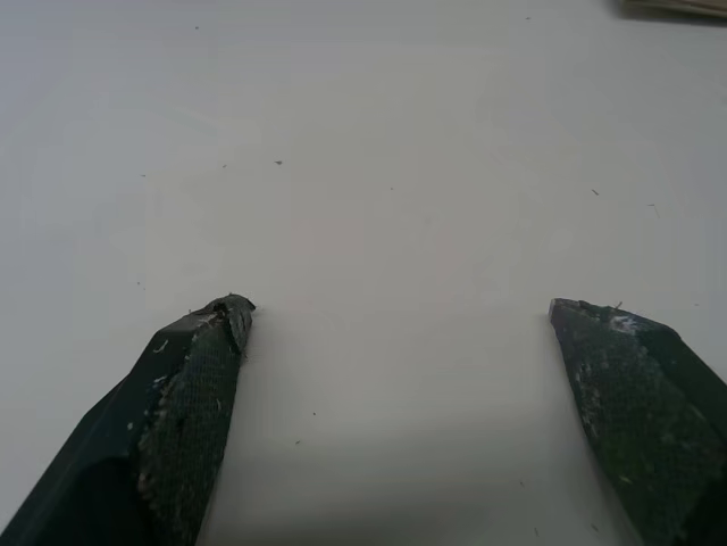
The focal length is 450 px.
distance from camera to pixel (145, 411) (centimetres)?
Approximately 6.1 centimetres.

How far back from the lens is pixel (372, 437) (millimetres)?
Approximately 93 millimetres.

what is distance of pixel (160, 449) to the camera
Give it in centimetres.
Approximately 6.3 centimetres.

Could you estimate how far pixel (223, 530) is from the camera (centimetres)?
Approximately 8.2 centimetres.

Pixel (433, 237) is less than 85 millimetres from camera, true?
No.

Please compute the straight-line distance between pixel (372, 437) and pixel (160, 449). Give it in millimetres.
Approximately 44 millimetres.

